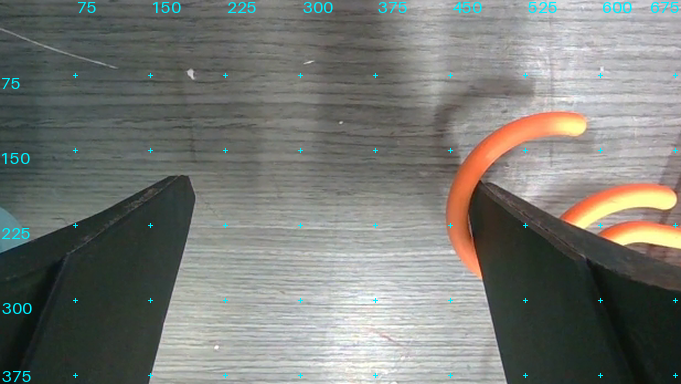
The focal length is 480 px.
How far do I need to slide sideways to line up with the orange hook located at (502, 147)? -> Looks like 5.2 centimeters right.
